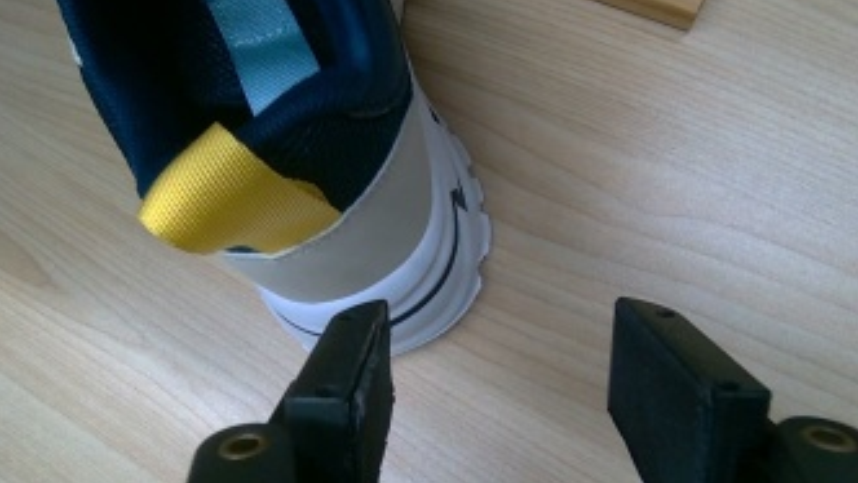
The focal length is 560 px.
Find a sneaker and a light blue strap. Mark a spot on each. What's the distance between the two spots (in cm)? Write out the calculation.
Sneaker: at (295, 153), depth ≈ 10.2 cm
Light blue strap: at (257, 50), depth ≈ 14.8 cm
Difference in the image plane ≈ 4.6 cm
Depth difference = 14.8 - 10.2 = 4.6 cm
Distance = √(difference in the image plane² + depth difference²) = √(4.6² + 4.6²) = 6.5 cm
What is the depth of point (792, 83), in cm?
18.3
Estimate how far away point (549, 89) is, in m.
0.197
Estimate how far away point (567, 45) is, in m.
0.199
